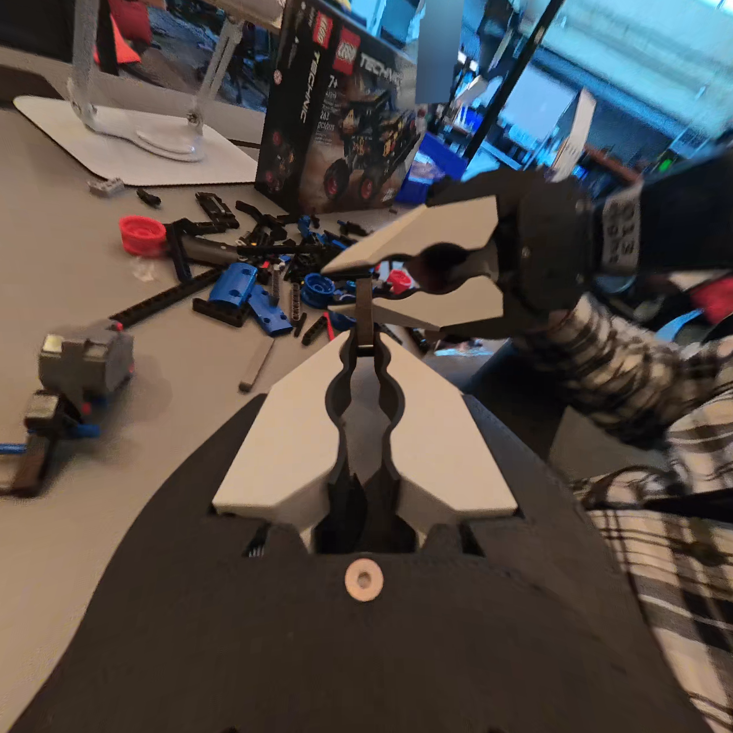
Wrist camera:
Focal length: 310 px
As far as I can tell, the grey motor assembly at pixel <85, 365> is 0.141 meters from the camera.
The range offset of the Lego box at pixel <337, 119> beyond the grey table at pixel <99, 555> is 0.220 meters.
From the viewpoint of this photo, the black holed beam at pixel <364, 313> is 0.147 meters away.
Between point <137, 360> and the red hub at pixel <142, 236>, the one that lies farther from the camera is the red hub at pixel <142, 236>.
From where the picture was taken, the loose grey beam at pixel <257, 365> is about 0.226 meters away.
The estimated depth of point <578, 252> from the camera is 0.182 meters.
Relative to the camera, point <165, 505> sits at a depth of 0.064 meters.
The distance from the camera to point <12, 523> comes out to 0.130 meters.
